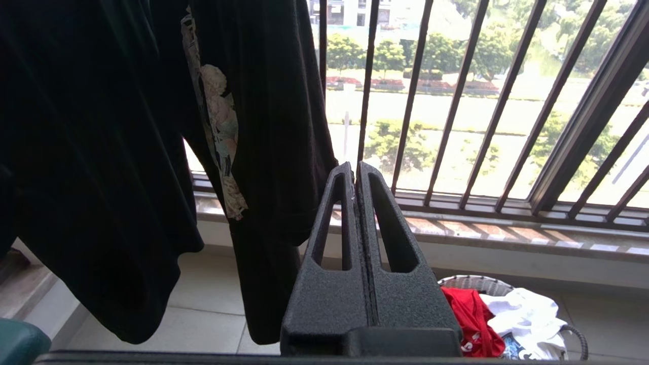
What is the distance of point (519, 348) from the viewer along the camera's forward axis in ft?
2.845

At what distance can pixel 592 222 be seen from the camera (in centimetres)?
132.6

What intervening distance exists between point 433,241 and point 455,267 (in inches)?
8.13

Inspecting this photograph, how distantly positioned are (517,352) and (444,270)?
0.580 metres

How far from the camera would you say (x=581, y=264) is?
4.327 ft

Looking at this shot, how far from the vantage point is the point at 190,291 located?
4.680 ft

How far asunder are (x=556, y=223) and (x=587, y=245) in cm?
12.5

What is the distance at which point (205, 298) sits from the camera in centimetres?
140.3

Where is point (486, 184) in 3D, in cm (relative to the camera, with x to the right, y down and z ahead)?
(68.3, -1.3, 139.4)

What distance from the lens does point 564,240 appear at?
1294mm

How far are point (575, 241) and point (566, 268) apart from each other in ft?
0.431

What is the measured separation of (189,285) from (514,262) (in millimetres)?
1394

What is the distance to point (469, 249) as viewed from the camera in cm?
132.0

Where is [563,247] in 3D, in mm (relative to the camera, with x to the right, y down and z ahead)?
(922, 233, 1266)

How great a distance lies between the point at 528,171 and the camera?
1.349 meters

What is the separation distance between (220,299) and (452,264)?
100.0 cm

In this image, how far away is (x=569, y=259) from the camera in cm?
130.3

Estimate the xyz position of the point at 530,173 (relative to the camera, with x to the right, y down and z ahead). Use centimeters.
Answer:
(84.7, -5.9, 135.2)
